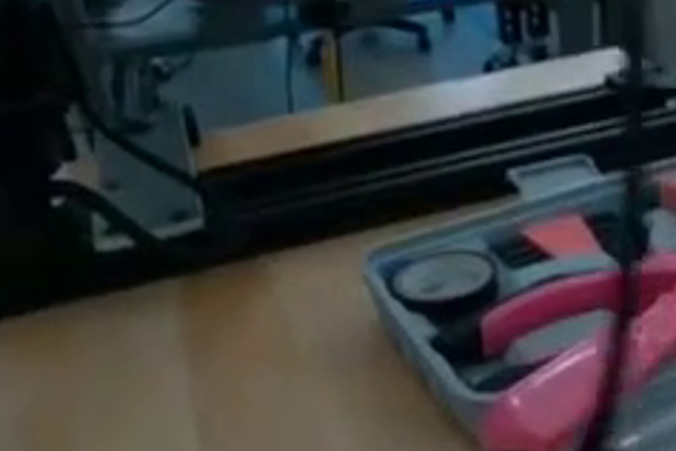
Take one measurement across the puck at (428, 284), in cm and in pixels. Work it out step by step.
True size ≈ 4.2 cm
Endpoints: (389, 284), (494, 284)
Size in the image = 494 − 389 = 105 px
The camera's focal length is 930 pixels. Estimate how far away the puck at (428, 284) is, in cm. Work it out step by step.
Distance from the camera = focal length × true size / size in the image = 930 × 4.2 / 105 = 37.2 cm
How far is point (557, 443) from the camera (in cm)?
24.6
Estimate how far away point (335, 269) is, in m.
0.419
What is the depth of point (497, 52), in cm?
282.0
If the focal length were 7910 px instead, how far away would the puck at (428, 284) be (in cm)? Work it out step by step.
Distance from the camera = focal length × true size / size in the image = 7910 × 4.2 / 105 = 316.4 cm
